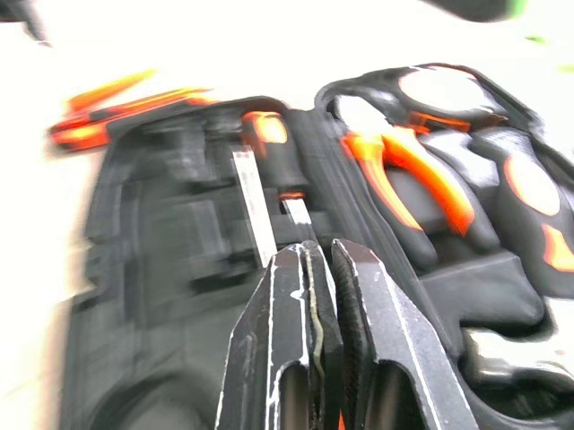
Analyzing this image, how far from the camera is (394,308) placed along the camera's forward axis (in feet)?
0.21

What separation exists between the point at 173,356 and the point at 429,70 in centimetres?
23.0

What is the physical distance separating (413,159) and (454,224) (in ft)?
0.15

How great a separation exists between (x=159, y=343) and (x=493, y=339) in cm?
13.7

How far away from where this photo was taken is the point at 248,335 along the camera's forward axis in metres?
0.06

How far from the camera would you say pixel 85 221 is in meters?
0.19

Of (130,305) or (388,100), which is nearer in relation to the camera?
(130,305)

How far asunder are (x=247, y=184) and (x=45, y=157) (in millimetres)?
181

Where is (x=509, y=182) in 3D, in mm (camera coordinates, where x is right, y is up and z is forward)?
(109, 18, 170)

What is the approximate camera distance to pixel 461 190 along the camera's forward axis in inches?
6.91

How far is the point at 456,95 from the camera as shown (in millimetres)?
217

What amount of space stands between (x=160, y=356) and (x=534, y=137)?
0.22 meters

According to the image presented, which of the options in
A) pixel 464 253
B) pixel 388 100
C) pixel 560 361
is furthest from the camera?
pixel 388 100

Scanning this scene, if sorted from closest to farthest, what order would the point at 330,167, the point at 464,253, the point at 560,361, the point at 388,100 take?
the point at 560,361 < the point at 464,253 < the point at 330,167 < the point at 388,100

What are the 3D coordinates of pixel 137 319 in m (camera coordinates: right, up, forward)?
(-0.069, -0.047, 0.163)

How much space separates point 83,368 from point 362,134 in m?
0.18

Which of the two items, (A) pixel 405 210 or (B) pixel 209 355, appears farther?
(A) pixel 405 210

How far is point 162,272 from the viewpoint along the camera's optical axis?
177 mm

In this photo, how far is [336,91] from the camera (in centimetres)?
23.9

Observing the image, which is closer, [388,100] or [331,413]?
[331,413]

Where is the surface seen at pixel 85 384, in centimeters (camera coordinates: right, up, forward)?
(-8.1, -6.7, 14.0)

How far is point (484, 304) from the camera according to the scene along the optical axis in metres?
0.14

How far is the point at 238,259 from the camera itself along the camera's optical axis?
17.2cm
